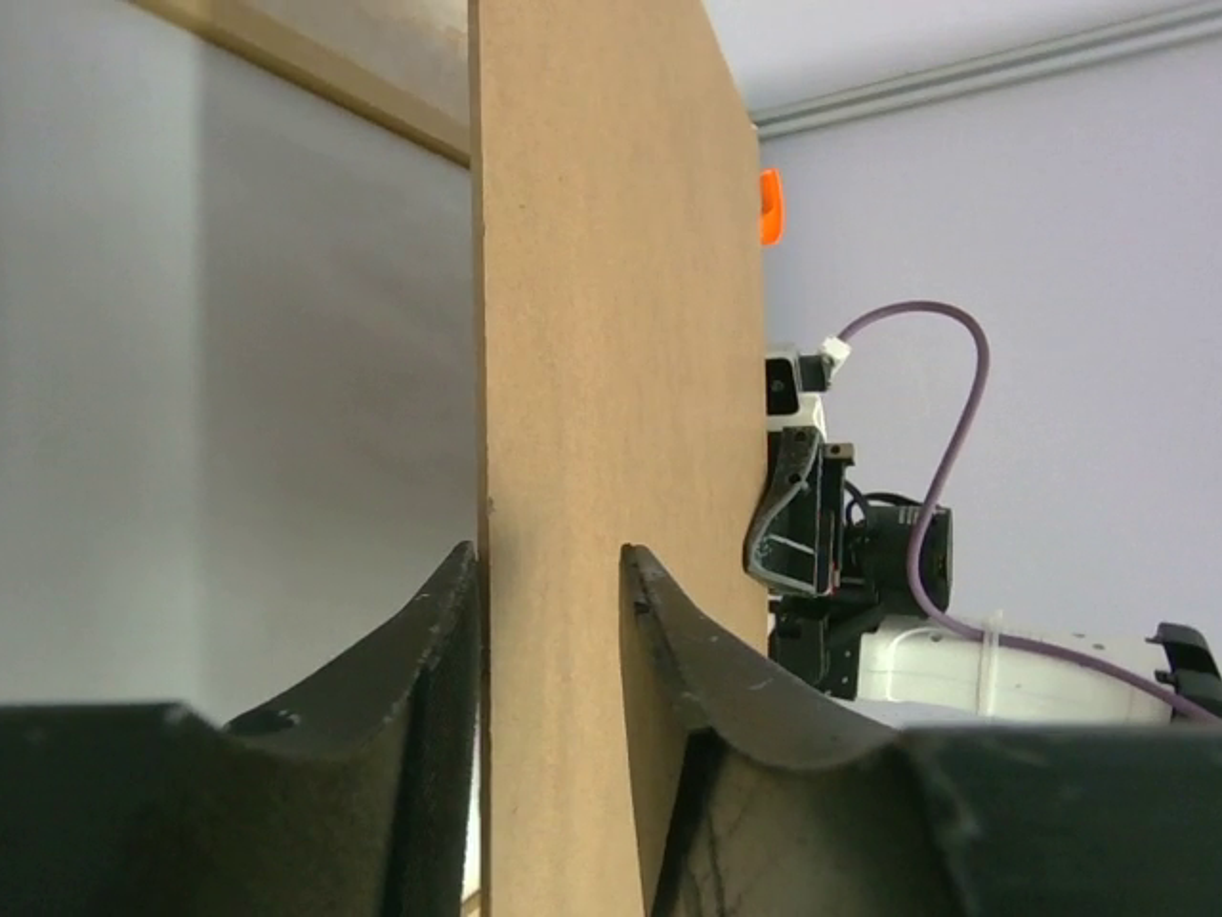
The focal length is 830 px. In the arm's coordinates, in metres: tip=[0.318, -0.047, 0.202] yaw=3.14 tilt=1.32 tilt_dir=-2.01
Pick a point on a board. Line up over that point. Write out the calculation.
Board: at (617, 167)
Going straight down, the gripper lands at: (17, 587)
Gap right in the image ~ 0.050 m
Gap up in the image ~ 0.108 m
Image right, in the arm's axes = (cos(yaw), sin(yaw)) = (cos(3.14), sin(3.14)) = (-1.000, 0.002)
Image up, in the arm's axes = (-sin(yaw), cos(yaw)) = (-0.002, -1.000)
Move = gap right * image right + gap up * image up = 0.050 * (-1.000, 0.002) + 0.108 * (-0.002, -1.000) = (-0.050, -0.108) m
Target = tip + move = (0.318, -0.047) + (-0.050, -0.108) = (0.268, -0.155) m
Distance to move = sqrt((-0.050)**2 + (-0.108)**2) = 0.119 m
Lined up already (within 0.02 m)? 0.119 >= 0.02, so no
